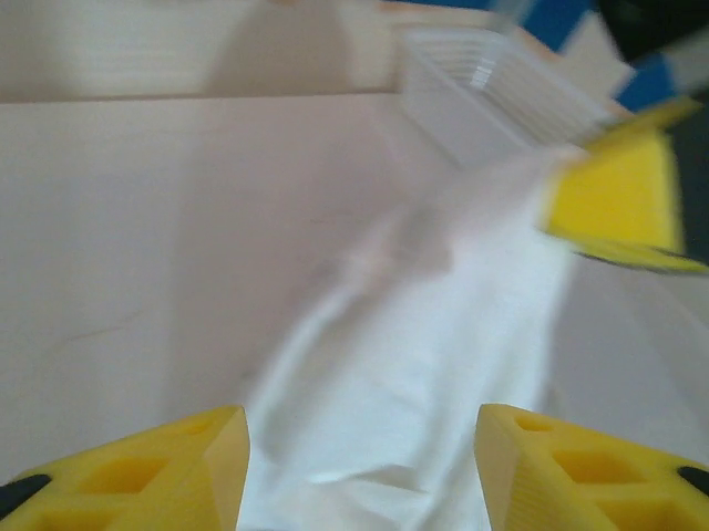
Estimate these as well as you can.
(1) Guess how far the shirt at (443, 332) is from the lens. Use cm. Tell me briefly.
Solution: Roughly 15.6cm from the viewpoint.
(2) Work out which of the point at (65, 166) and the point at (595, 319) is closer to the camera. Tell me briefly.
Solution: The point at (65, 166), I think.
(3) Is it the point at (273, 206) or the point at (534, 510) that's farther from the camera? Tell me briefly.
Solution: The point at (273, 206) is deeper.
